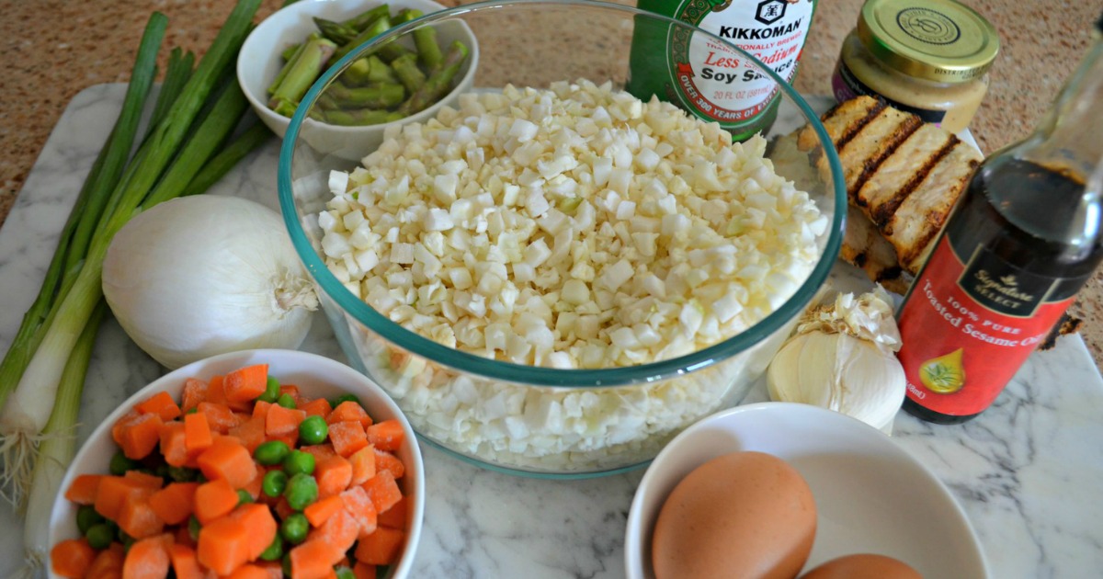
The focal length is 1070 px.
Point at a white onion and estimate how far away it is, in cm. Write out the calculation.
Pixel: (208, 279)
Opposite edges: (104, 270), (313, 290)
Size in the image = sqrt((313 - 104)^2 + (290 - 270)^2) = 210 px
Physical size: about 8.5 cm
Distance from the camera = focal length * physical size / size in the image = 1070 * 8.5 / 210 = 43.3 cm
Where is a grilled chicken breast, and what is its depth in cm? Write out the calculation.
Pixel: (892, 181)
Opposite edges: (869, 97), (915, 271)
Size in the image = sqrt((915 - 869)^2 + (271 - 97)^2) = 180 px
Physical size: about 8.3 cm
Distance from the camera = focal length * physical size / size in the image = 1070 * 8.3 / 180 = 49.3 cm
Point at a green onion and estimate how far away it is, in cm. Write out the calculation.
Pixel: (56, 447)
Opposite edges: (28, 568), (100, 301)
Size in the image = sqrt((100 - 28)^2 + (568 - 301)^2) = 277 px
Physical size: about 10.8 cm
Distance from the camera = focal length * physical size / size in the image = 1070 * 10.8 / 277 = 41.7 cm
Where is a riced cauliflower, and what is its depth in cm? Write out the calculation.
Pixel: (564, 261)
Opposite edges: (335, 275), (816, 248)
Size in the image = sqrt((816 - 335)^2 + (275 - 248)^2) = 482 px
Physical size: about 18.9 cm
Distance from the camera = focal length * physical size / size in the image = 1070 * 18.9 / 482 = 42.0 cm
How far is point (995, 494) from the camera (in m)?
0.435
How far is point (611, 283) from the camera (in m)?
0.412
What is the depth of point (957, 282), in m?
0.401
